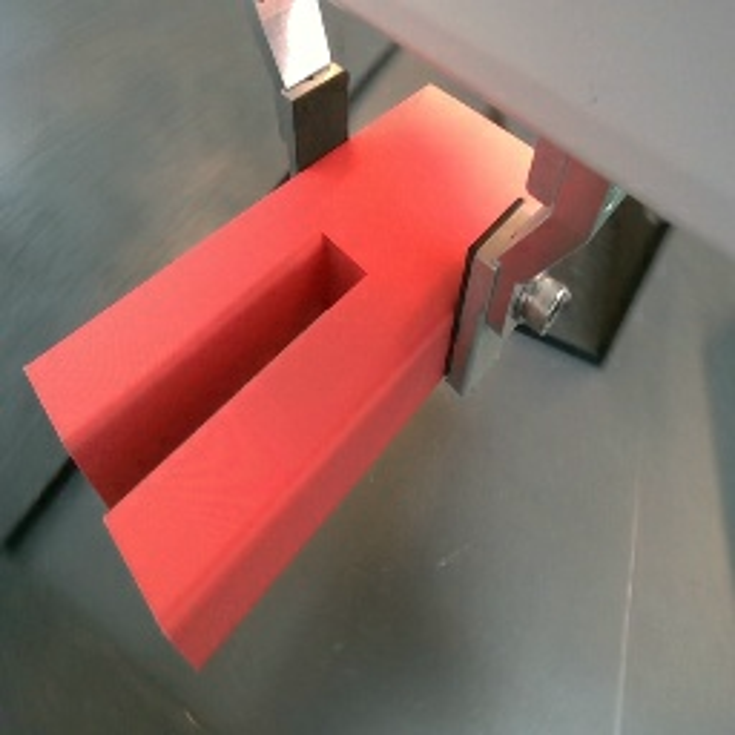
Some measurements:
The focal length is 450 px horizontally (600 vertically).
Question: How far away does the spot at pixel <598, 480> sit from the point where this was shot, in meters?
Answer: 0.219 m

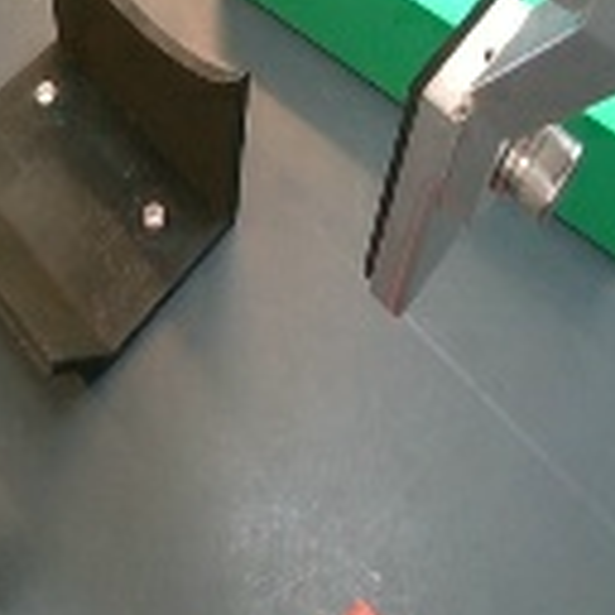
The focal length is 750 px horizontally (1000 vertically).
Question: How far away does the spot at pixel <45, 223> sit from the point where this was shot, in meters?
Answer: 0.319 m

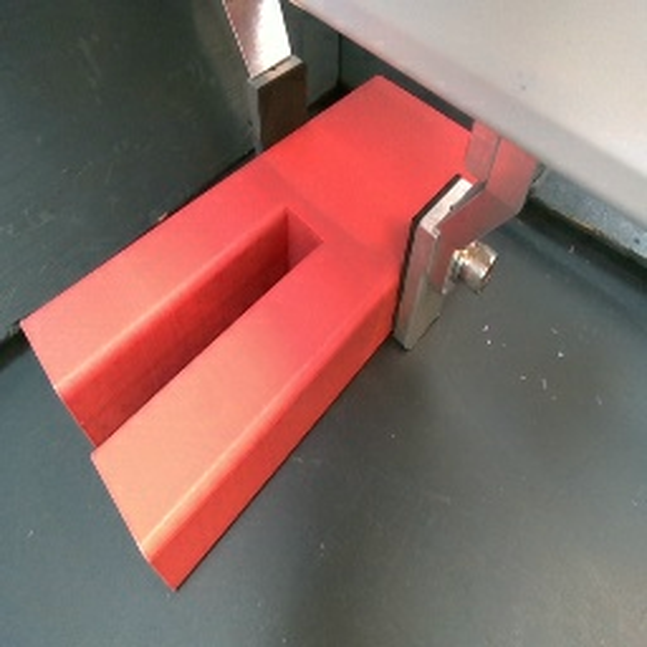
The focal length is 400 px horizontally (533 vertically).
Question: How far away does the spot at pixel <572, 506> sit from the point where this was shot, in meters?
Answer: 0.109 m

